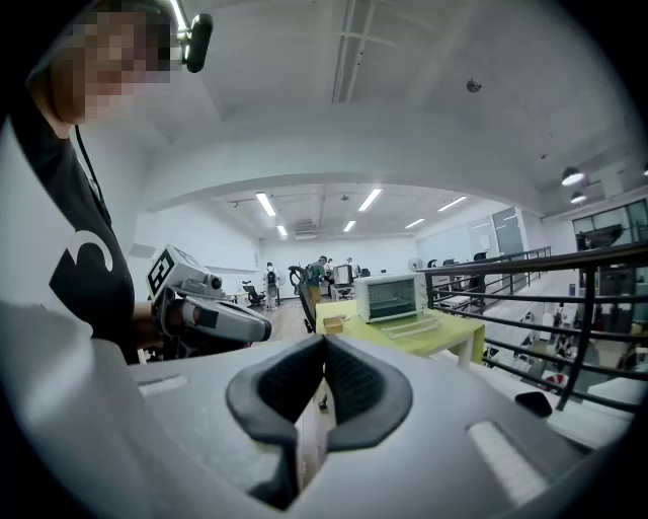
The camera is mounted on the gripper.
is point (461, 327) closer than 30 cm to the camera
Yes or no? No.
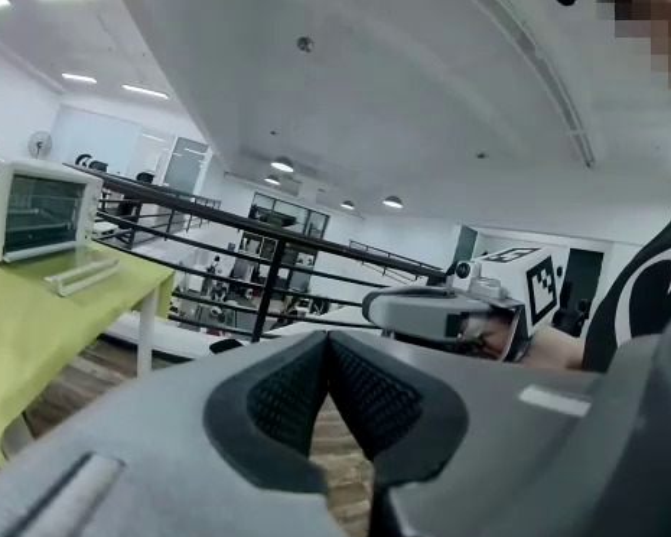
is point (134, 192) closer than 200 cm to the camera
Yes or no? Yes.
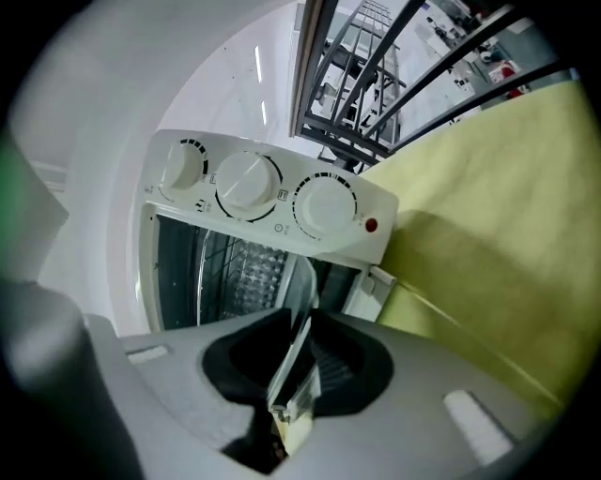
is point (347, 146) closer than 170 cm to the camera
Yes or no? Yes.
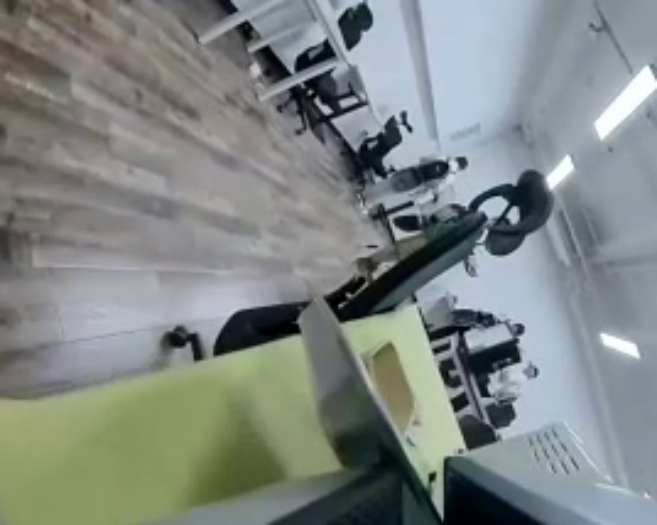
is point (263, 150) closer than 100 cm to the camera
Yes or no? No.
